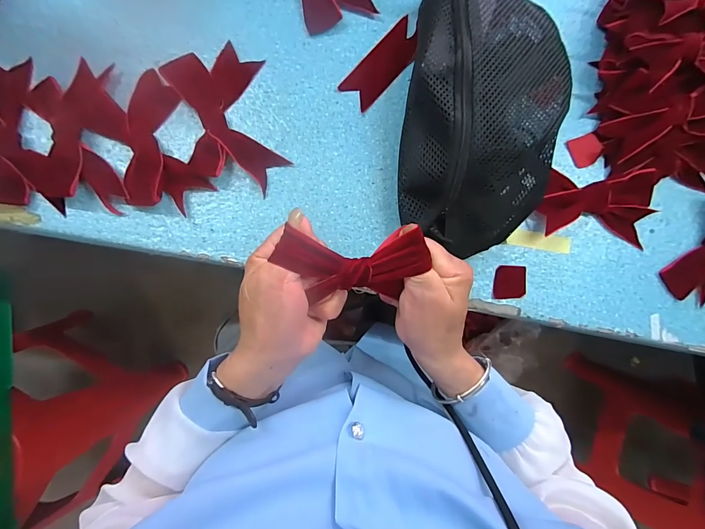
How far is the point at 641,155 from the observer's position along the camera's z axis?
386 mm

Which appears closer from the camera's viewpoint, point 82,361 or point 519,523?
point 519,523

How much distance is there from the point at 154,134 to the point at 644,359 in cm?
136.3

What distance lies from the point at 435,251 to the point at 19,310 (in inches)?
50.87

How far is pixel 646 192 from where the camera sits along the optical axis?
37.9 cm

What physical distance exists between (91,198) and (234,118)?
157 millimetres

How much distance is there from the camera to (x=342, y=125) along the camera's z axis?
14.71 inches

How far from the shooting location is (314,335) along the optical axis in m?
0.278

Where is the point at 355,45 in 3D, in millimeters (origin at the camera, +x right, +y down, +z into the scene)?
(4, -231, 379)

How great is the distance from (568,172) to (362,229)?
23.4cm

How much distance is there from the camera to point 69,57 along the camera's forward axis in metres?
0.351

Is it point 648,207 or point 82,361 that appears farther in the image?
point 82,361

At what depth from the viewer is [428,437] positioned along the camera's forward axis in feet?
0.895

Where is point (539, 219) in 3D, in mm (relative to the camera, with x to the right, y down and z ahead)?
(198, -48, 381)

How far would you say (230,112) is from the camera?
1.188ft

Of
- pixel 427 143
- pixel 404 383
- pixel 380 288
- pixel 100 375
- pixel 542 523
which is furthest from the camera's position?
pixel 100 375

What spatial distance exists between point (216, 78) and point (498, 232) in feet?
1.038

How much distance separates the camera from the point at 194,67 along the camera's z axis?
35.0 cm

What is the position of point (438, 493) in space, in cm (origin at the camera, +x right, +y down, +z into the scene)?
(5.2, 13.9, 21.9)

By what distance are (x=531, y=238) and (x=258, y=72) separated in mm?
335

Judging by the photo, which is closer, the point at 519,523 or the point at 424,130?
the point at 519,523

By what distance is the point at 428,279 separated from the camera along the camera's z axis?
10.48 inches

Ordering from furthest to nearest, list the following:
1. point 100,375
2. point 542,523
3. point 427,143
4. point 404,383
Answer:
point 100,375 → point 404,383 → point 427,143 → point 542,523
